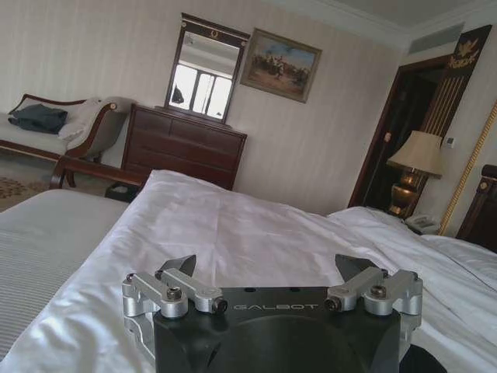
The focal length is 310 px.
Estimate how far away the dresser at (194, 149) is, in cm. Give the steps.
Physical span ≈ 113.7 cm
Opposite edges: (127, 137), (240, 157)
Apparent span = √((240 − 127)² + (157 − 137)²) = 115 px
Distance from the camera = focal length × physical span / apparent span = 310 × 113.7 / 115 = 306.5 cm
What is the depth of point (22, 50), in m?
3.116
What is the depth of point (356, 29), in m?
3.443
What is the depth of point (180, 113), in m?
3.338
